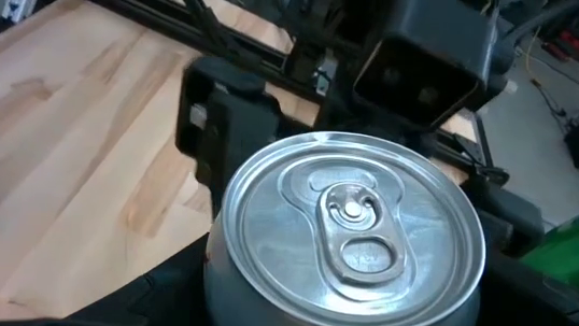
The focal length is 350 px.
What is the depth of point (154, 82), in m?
0.476
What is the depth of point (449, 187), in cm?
7.8
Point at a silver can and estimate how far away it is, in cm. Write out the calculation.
Location: (347, 243)
Edges: (208, 259), (483, 259)
Span in the image = 483 - 208 = 275 px
Physical span ≈ 5.6 cm
Depth = focal length · physical span / span in the image = 350 · 5.6 / 275 = 7.1 cm
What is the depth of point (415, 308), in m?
0.062
